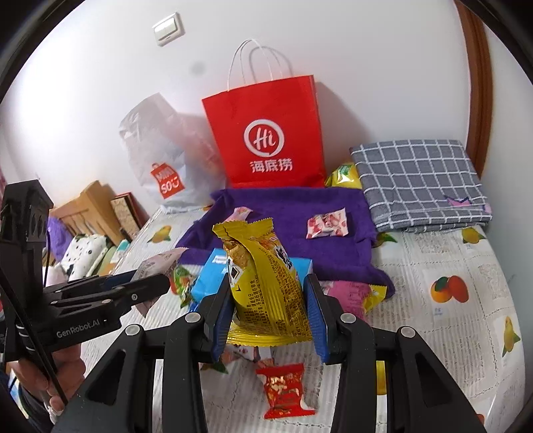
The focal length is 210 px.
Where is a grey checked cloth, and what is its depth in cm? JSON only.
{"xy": [419, 185], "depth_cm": 35.2}
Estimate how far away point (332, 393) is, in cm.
17.2
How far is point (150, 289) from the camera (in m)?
0.14
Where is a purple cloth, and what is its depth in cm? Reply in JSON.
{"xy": [337, 257], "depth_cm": 31.9}
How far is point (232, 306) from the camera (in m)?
0.10
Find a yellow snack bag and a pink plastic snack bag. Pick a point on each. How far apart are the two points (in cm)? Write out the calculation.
Yellow snack bag: pixel (270, 316), depth ≈ 9.8 cm
Pink plastic snack bag: pixel (322, 224), depth ≈ 35.9 cm
Offset in the image plane ≈ 10.5 cm
Depth offset = 35.9 - 9.8 = 26.1 cm
Total distance = sqrt(offset in the image plane^2 + depth offset^2) = sqrt(10.5^2 + 26.1^2) = 28.1 cm
